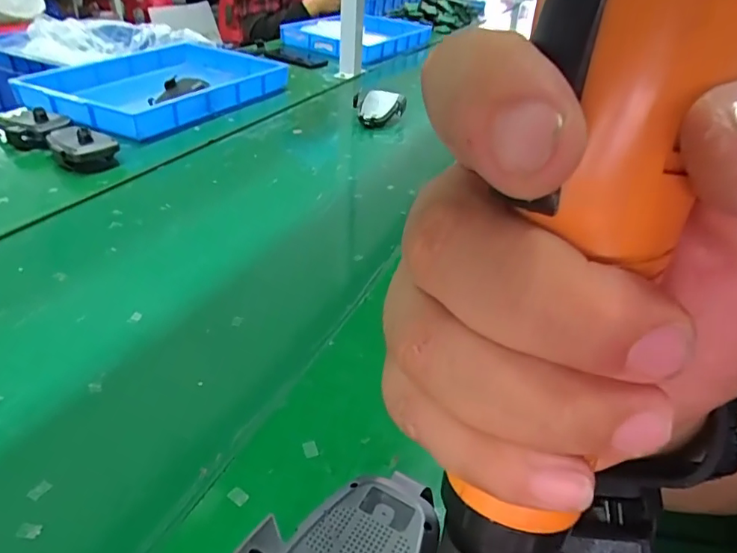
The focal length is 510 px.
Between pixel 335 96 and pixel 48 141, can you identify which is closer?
pixel 48 141

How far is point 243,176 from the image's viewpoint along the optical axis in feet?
2.340

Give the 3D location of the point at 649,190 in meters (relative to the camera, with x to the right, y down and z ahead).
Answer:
(0.051, -0.016, 0.092)

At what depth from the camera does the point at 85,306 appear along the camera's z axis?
1.534 ft

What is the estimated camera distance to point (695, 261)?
4.32 inches

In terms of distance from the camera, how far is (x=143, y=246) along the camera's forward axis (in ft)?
1.795

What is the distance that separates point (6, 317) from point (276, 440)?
286 millimetres

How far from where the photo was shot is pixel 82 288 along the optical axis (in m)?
0.489

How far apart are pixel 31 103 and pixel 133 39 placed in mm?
613

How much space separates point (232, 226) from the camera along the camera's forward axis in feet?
1.992

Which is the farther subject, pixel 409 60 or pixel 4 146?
pixel 409 60

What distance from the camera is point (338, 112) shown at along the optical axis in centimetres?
93.4

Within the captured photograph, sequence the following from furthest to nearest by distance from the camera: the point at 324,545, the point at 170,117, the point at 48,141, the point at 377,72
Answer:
1. the point at 377,72
2. the point at 170,117
3. the point at 48,141
4. the point at 324,545

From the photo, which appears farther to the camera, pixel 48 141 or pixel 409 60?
pixel 409 60

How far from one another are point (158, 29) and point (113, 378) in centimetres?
121.8

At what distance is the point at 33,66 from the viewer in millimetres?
1117

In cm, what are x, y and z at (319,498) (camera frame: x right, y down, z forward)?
(-3.0, 13.8, 31.9)

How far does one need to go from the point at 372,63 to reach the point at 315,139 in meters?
0.428

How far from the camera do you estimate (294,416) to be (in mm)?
368

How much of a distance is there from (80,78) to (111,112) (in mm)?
287

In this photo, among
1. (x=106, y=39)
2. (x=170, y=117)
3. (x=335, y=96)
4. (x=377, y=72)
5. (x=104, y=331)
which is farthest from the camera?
(x=106, y=39)

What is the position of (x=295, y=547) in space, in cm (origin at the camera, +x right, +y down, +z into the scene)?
(-3.3, 12.2, 23.1)

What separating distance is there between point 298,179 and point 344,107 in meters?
0.297
